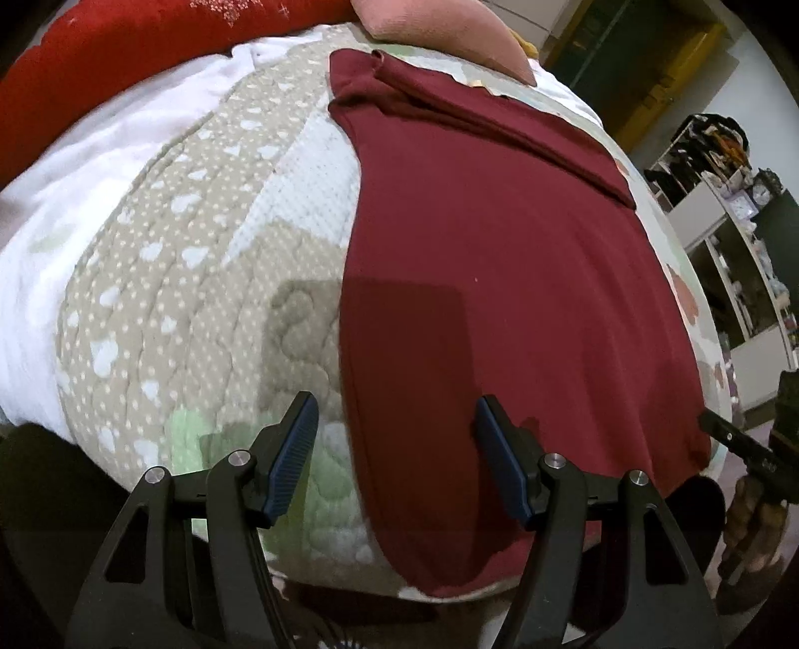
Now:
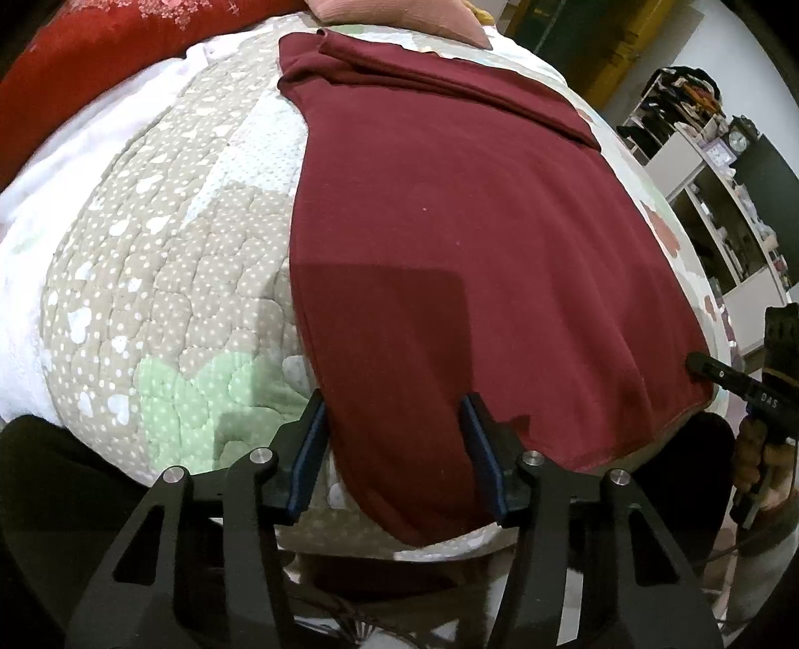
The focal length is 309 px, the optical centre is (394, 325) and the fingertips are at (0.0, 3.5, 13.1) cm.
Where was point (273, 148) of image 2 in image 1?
[324, 185]
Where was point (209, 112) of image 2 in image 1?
[254, 127]
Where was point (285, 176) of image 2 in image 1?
[336, 222]
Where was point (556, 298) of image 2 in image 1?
[579, 362]
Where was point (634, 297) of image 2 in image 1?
[651, 364]
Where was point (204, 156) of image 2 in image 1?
[248, 180]
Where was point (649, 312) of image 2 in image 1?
[663, 380]
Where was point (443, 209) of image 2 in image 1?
[485, 264]
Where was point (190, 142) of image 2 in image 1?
[232, 160]
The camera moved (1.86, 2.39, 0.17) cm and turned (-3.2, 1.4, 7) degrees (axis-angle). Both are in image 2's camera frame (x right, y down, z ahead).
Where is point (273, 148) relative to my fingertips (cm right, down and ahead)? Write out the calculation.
Match in image 1: (324, 185)
Lens distortion: too large to triangulate
Estimated depth ≈ 16.0 cm
Right of the camera ≈ -7.6 cm
Down from the camera ≈ -11.1 cm
Offset = (right, down, depth) − fingertips = (-7.6, -11.1, 16.0) − (0.0, 3.5, 13.1) = (-7.6, -14.6, 2.9) cm
Would closing now pinch that exact spot? no
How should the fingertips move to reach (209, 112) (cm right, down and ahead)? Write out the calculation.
Match in image 1: (254, 127)
Lens distortion: too large to triangulate
Estimated depth ≈ 17.1 cm
Right of the camera ≈ -14.9 cm
Down from the camera ≈ -17.3 cm
Offset = (right, down, depth) − fingertips = (-14.9, -17.3, 17.1) − (0.0, 3.5, 13.1) = (-14.9, -20.8, 4.0) cm
Would closing now pinch that exact spot? no
